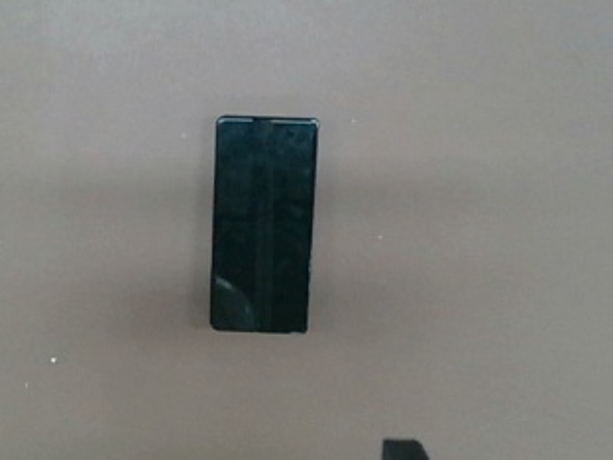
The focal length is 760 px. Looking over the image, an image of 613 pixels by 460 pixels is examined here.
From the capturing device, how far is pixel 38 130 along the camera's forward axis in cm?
52.1

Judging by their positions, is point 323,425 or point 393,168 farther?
point 323,425

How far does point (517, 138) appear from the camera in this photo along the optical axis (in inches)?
22.09

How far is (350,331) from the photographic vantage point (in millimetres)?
580

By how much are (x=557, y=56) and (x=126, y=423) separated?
41.4 cm

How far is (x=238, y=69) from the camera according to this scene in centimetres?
52.8

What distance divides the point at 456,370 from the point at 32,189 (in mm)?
343

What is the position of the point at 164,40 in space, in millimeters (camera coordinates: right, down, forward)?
(-100, -133, 517)

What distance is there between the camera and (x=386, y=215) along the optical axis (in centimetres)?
56.3

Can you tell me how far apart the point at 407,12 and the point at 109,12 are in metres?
0.208

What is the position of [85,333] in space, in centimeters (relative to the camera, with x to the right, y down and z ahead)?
(-16.5, 7.7, 55.8)

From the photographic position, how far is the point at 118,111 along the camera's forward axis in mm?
524

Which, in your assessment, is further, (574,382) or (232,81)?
(574,382)

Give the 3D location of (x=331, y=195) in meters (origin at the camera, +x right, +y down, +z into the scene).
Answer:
(0.016, -0.025, 0.556)

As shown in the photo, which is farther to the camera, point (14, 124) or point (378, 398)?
point (378, 398)

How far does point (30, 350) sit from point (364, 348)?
0.250 m

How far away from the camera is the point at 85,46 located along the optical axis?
51.1 centimetres

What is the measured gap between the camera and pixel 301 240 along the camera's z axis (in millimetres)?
548

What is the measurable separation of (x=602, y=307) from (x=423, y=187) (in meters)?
0.164

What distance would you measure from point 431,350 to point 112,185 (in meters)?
0.266

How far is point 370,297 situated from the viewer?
576mm
